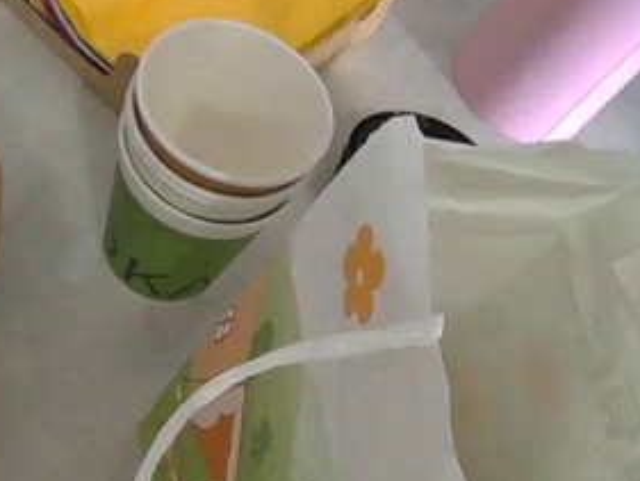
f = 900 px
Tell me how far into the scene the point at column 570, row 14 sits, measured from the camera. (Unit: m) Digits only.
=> 0.569
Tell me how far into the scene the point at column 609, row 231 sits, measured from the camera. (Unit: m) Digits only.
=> 0.318
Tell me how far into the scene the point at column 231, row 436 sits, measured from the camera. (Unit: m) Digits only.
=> 0.307
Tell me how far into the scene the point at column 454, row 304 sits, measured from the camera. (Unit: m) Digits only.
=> 0.359
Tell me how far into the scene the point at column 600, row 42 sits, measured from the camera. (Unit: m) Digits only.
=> 0.573
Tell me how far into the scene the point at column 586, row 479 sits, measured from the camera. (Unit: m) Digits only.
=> 0.331
